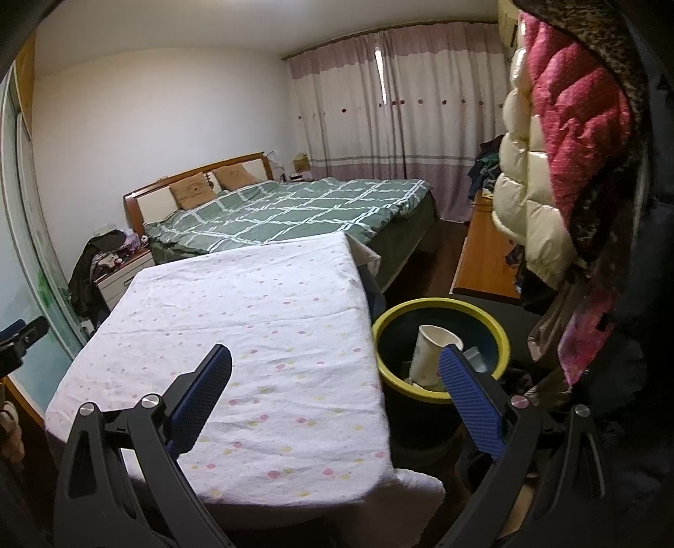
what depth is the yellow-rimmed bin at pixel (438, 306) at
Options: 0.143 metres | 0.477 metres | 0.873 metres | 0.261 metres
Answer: 0.477 metres
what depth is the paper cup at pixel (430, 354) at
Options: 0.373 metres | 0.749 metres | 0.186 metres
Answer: 0.373 metres
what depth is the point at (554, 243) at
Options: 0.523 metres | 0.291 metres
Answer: 0.291 metres
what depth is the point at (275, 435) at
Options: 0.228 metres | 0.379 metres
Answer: 0.228 metres
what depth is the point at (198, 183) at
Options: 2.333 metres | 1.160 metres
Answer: 2.333 metres
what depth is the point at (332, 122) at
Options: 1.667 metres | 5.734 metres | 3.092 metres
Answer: 3.092 metres
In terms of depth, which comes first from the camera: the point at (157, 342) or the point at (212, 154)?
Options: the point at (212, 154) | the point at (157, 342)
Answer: the point at (157, 342)
